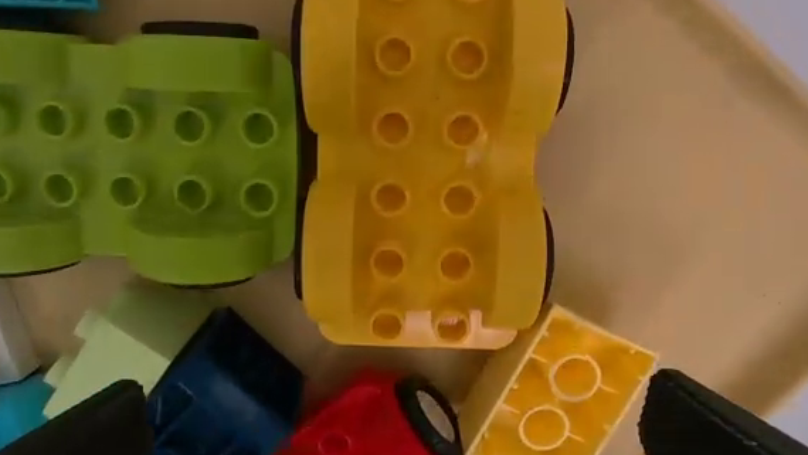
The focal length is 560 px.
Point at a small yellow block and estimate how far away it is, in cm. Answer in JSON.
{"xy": [559, 399], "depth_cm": 14.4}
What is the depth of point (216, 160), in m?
0.128
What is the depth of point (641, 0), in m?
0.141
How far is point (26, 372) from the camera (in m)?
0.158
